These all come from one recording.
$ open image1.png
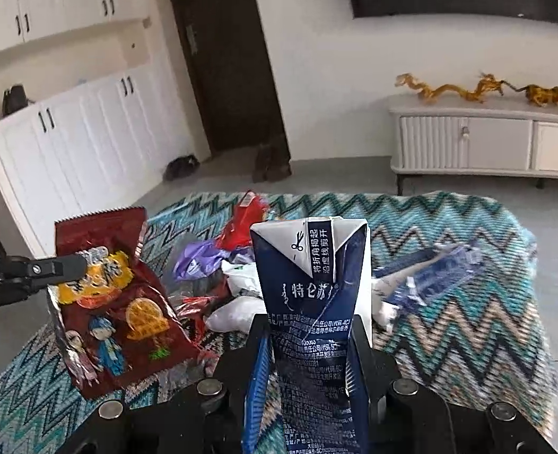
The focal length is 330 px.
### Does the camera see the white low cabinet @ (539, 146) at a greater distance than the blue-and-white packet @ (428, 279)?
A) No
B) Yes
B

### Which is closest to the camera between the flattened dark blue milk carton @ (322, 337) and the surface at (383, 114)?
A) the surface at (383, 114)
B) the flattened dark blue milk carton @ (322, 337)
B

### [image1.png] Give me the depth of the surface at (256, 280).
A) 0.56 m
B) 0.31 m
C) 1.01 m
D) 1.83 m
B

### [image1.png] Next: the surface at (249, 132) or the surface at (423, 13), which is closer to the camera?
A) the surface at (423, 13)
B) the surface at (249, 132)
A

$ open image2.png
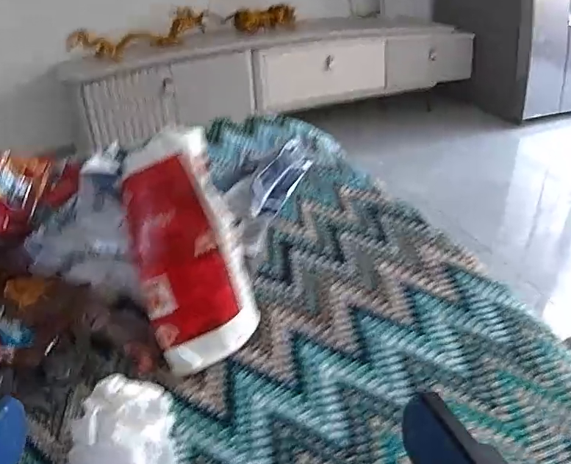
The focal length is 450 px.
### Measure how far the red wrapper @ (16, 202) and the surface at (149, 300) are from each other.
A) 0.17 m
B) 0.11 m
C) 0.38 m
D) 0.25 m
B

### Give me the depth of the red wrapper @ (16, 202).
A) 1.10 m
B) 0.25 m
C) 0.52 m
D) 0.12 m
B

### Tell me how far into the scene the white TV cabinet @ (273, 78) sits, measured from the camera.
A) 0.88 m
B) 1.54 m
B

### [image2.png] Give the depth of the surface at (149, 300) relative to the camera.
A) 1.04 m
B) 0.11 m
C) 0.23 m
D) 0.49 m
C

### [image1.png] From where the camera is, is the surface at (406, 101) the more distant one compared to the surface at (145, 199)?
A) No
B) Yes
A

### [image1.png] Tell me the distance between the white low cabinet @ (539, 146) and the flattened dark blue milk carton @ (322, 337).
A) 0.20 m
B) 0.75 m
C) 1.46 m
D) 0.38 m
C

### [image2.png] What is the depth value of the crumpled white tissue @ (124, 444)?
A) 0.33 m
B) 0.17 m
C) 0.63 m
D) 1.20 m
B

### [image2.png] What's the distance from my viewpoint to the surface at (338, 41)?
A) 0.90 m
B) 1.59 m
B

